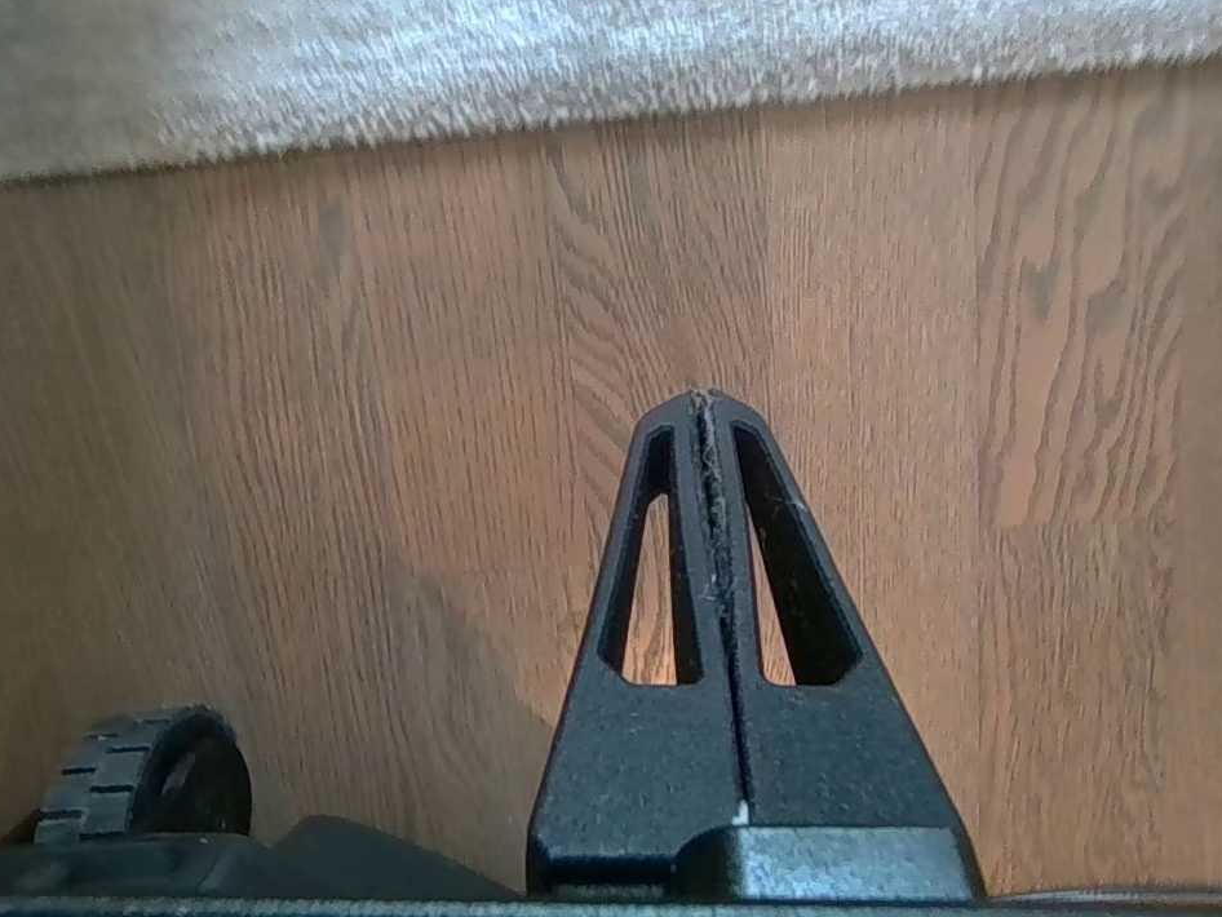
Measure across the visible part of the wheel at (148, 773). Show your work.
Actual size: about 11.0 cm
Opposite edges: (59, 778), (247, 768)
Size in pixels = sqrt((247 - 59)^2 + (778 - 768)^2) = 188 px
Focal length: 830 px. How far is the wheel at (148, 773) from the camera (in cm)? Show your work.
Depth = focal length * actual size / size in pixels = 830 * 11.0 / 188 = 48.6 cm
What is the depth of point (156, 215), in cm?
50.4
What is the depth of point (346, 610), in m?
0.552
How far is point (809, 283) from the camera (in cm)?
49.9
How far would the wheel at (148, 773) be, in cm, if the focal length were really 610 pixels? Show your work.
Depth = focal length * actual size / size in pixels = 610 * 11.0 / 188 = 35.7 cm
